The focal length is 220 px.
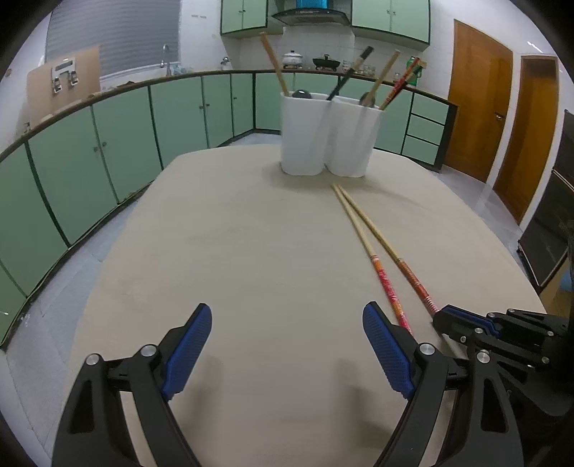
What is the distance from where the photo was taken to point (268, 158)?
1.227 feet

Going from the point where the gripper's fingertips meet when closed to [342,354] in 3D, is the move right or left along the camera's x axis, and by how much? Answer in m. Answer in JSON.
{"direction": "right", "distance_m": 0.039}

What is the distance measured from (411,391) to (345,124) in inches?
12.13

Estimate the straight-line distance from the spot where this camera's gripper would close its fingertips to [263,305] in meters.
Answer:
0.040

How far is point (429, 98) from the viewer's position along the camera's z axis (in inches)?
54.13

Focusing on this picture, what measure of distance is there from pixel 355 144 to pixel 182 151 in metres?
1.594

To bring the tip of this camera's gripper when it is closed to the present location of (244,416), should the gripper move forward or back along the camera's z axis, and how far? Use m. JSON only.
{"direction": "back", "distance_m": 0.029}

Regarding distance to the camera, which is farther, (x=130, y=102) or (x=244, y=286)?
(x=130, y=102)

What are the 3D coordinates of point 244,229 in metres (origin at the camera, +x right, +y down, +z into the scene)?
(-0.044, -0.015, 0.229)

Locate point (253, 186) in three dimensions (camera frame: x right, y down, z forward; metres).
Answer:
(-0.046, -0.079, 0.296)

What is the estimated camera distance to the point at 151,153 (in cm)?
121.4

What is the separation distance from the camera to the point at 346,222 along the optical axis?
0.246 metres

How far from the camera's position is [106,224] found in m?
1.030

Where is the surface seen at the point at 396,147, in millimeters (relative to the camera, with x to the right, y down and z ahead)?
(1108, -969, 1855)

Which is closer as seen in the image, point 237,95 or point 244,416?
point 244,416

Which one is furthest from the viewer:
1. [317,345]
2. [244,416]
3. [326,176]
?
[326,176]

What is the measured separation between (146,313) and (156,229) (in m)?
0.114

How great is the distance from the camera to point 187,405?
0.334 feet

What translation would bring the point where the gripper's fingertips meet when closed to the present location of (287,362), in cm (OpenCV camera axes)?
(0.1, 4.4, 0.1)

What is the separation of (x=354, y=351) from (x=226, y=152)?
40.6cm

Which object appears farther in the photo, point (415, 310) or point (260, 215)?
point (260, 215)

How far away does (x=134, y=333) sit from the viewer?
0.439 feet

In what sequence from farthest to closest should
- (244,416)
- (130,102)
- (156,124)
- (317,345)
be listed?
(156,124), (130,102), (317,345), (244,416)

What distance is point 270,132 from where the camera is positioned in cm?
230.0

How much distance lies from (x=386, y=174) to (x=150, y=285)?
397mm

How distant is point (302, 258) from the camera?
202 mm

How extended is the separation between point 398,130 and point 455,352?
2219 millimetres
